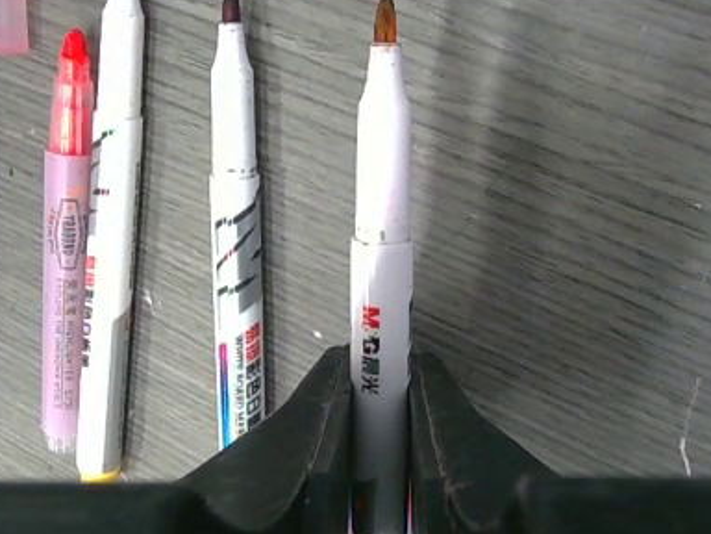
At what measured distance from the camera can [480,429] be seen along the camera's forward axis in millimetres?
98

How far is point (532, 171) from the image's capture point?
12.9 cm

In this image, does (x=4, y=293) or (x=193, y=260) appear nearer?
(x=193, y=260)

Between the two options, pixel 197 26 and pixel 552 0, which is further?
pixel 197 26

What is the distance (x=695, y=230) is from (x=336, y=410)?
6.8 cm

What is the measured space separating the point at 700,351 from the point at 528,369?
32mm

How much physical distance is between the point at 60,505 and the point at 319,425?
0.067m

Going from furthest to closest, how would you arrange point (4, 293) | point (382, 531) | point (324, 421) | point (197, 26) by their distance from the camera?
point (4, 293) → point (197, 26) → point (382, 531) → point (324, 421)

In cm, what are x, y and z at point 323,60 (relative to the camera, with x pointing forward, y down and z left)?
(13.9, -3.9, 0.6)

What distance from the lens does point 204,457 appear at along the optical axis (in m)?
0.184

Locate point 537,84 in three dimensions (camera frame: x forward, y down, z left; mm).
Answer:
(124, -31, -32)

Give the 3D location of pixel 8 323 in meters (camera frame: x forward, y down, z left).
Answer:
(0.199, 0.015, 0.093)

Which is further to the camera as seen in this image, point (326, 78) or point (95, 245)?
point (95, 245)

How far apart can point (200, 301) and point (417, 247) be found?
2.19 inches

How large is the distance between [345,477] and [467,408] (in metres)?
0.022

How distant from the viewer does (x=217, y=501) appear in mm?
73

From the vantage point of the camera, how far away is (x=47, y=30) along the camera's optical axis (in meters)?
0.164

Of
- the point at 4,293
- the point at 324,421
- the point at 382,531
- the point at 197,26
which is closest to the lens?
the point at 324,421

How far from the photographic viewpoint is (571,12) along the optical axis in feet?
0.390

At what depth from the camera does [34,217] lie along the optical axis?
0.184 meters

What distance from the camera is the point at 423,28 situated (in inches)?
5.11

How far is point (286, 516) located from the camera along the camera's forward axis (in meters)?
0.063
